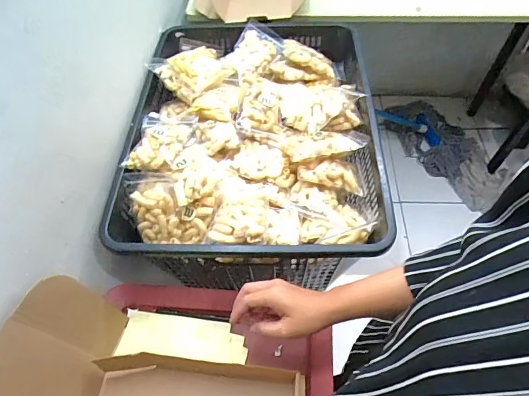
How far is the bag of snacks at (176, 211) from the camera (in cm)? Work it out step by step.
Edge pixels: (127, 202), (218, 202)
Real size ≈ 14.1 cm
Size in pixels = 218 − 127 = 91 px
Focal length ≈ 380 px
Depth = focal length × real size ÷ size in pixels = 380 × 14.1 ÷ 91 = 58.9 cm
